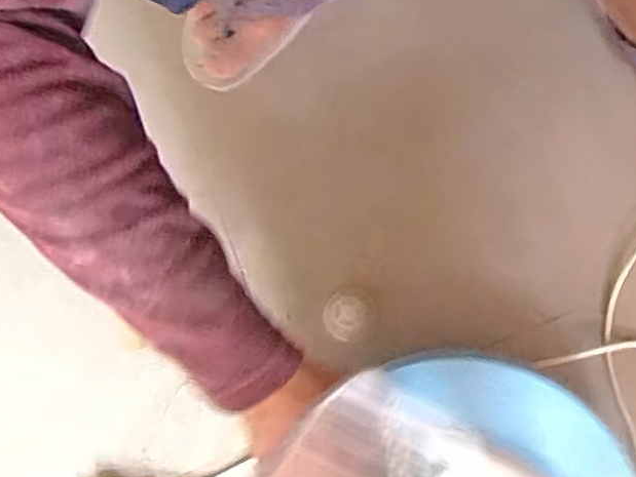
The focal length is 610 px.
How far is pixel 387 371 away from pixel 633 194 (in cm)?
27.9

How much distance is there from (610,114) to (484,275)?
19.0 centimetres

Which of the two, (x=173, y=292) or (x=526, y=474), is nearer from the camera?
(x=173, y=292)

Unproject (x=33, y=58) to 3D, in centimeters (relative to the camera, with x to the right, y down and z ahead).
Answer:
(-12.1, -7.8, 29.5)

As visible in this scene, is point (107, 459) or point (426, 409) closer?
point (426, 409)

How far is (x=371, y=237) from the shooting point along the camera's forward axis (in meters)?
0.55

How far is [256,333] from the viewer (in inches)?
12.87

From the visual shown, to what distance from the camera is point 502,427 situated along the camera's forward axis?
42.0cm

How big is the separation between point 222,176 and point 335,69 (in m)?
0.15

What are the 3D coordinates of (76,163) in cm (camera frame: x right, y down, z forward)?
(-10.7, -3.3, 30.2)

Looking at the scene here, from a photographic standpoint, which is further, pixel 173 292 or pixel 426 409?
pixel 426 409

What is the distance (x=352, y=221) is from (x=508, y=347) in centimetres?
17.9

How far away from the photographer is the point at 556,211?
0.53m

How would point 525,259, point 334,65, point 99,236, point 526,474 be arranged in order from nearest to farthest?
point 99,236 < point 526,474 < point 525,259 < point 334,65

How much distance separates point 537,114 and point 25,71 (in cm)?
42.6

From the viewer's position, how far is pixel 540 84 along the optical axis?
555 mm

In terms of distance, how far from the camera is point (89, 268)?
0.32 meters

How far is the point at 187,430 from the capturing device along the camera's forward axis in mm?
520

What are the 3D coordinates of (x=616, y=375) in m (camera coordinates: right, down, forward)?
(0.248, 0.114, 0.465)

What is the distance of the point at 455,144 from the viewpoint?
566 mm

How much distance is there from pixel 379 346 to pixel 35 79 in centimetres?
32.6

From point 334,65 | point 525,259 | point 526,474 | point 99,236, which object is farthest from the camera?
point 334,65

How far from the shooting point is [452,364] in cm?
43.1
